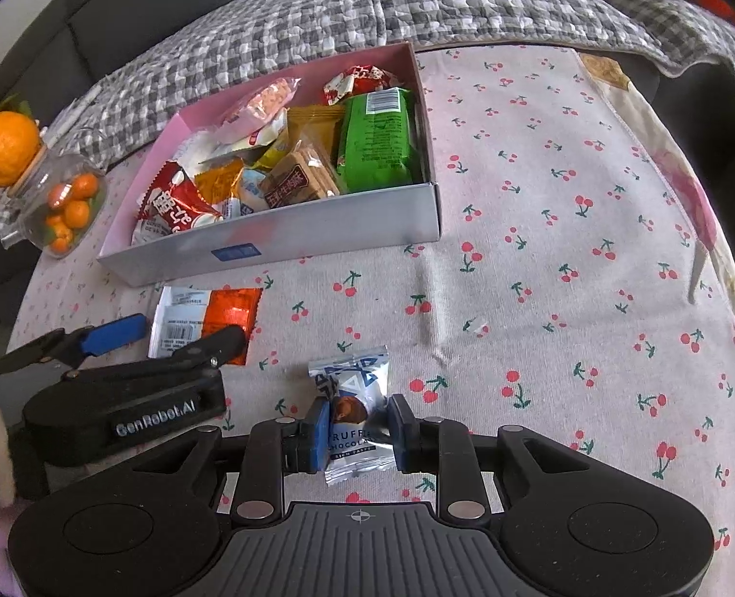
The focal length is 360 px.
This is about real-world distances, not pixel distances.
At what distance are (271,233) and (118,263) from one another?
0.135 metres

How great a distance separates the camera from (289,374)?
0.603 feet

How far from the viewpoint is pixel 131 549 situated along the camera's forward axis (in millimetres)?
37

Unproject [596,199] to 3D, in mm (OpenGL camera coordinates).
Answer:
(145, 64, -189)

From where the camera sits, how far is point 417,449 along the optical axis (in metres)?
0.091

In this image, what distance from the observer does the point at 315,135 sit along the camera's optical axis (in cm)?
22.2

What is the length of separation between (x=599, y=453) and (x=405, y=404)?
0.098m

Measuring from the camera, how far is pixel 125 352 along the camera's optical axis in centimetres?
22.9

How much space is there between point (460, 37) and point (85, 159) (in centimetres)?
46.2

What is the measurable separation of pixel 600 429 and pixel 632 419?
19 mm

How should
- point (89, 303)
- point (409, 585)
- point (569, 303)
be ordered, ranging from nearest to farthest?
point (409, 585), point (569, 303), point (89, 303)

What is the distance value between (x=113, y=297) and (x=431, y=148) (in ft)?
0.941

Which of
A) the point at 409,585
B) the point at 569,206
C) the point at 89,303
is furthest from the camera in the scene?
the point at 89,303

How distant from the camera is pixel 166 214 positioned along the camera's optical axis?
20.2 centimetres

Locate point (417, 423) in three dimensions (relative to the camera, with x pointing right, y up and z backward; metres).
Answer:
(0.015, -0.036, -0.100)

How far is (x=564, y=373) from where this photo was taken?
149mm

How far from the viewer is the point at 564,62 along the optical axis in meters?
0.255

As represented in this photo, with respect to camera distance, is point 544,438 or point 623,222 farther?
point 623,222

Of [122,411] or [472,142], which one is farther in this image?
[472,142]

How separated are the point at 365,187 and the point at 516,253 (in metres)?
0.090

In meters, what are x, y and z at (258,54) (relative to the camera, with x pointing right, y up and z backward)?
(-0.114, 0.263, -0.308)

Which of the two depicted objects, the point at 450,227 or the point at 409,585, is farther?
the point at 450,227

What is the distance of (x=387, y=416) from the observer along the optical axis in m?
0.128
